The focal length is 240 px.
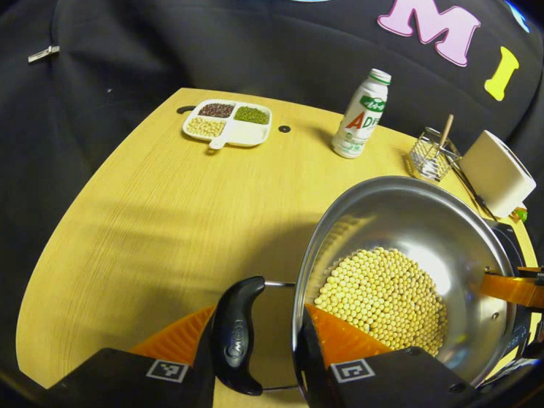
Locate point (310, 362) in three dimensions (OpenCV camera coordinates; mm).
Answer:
(17, 75, 75)

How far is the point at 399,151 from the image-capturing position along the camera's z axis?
0.52 m

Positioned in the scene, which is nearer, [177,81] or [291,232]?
[291,232]

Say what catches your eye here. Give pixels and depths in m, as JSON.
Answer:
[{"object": "black side handle", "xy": [237, 335], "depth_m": 0.096}, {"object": "steel pot", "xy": [413, 218], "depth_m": 0.220}]

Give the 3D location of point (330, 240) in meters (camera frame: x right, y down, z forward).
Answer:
(0.048, 0.034, 0.187)

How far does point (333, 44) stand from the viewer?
46.7 cm

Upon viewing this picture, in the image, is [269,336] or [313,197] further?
[313,197]

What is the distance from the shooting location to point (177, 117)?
0.42 m

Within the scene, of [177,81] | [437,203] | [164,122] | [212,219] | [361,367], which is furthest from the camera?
[177,81]

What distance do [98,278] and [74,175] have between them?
508 mm

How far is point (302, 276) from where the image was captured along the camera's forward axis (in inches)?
4.69

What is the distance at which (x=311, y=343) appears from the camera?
3.41 inches

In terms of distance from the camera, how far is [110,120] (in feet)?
1.80

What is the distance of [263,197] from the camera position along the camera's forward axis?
0.33m

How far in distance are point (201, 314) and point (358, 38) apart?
2.354ft

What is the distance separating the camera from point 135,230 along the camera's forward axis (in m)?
0.25

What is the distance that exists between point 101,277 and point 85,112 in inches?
22.54

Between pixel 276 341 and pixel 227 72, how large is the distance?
0.65 metres
